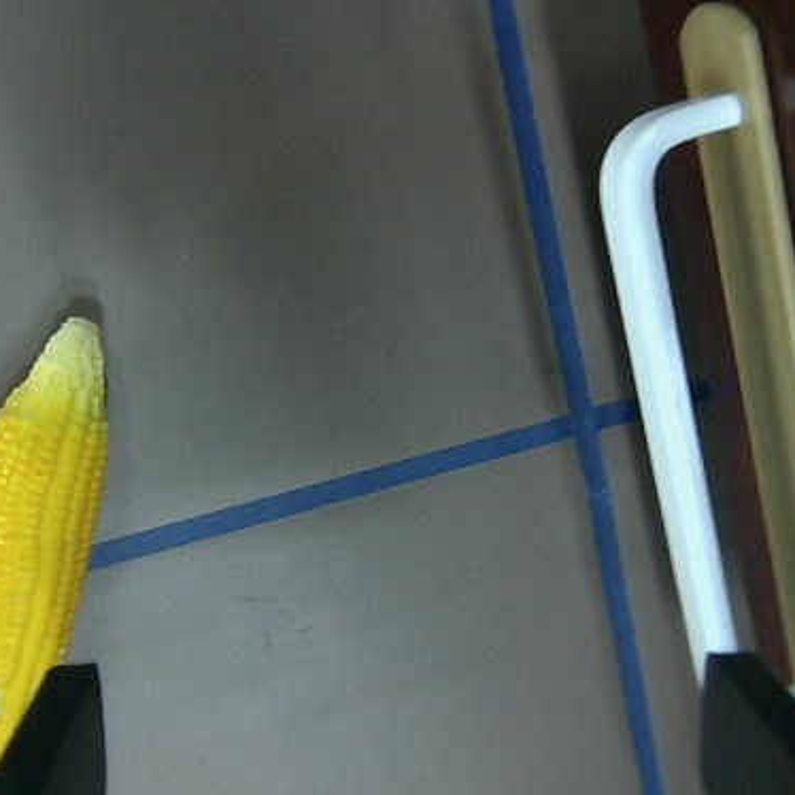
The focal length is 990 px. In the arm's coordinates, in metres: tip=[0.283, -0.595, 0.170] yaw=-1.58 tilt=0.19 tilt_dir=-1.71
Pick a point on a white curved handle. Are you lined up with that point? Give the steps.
White curved handle: at (649, 137)
Going straight down, the gripper lands at: (256, 421)
Offset right in the picture ≈ 0.097 m
Offset up in the picture ≈ 0.092 m
Picture right, in the arm's axes = (cos(yaw), sin(yaw)) = (cos(-1.58), sin(-1.58)) = (-0.009, -1.000)
Picture up, in the arm's axes = (-sin(yaw), cos(yaw)) = (1.000, -0.009)
Move = offset right × picture right + offset up × picture up = 0.097 × (-0.009, -1.000) + 0.092 × (1.000, -0.009) = (0.091, -0.098) m
Target = tip + move = (0.283, -0.595) + (0.091, -0.098) = (0.374, -0.693) m
Length of the move = √(0.091² + (-0.098)²) = 0.134 m
Lined up (within 0.02 m)? 0.134 ≥ 0.02, so no
